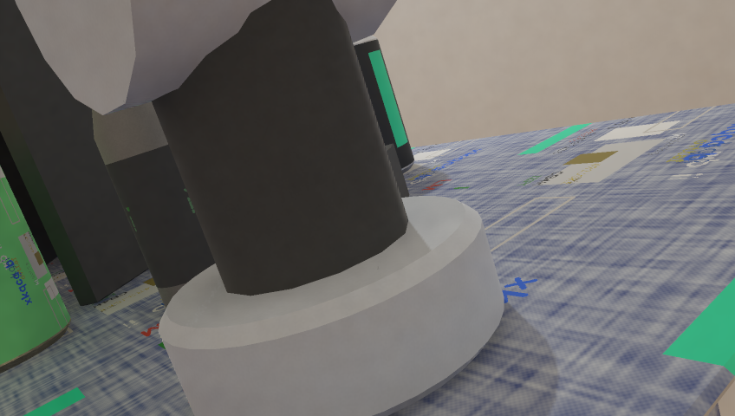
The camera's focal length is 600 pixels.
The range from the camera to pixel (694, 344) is 14.2 centimetres.
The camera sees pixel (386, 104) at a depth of 46.0 centimetres.
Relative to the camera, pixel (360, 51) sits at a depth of 44.6 centimetres.
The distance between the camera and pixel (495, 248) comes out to 24.8 centimetres.
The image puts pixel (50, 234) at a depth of 36.2 centimetres.
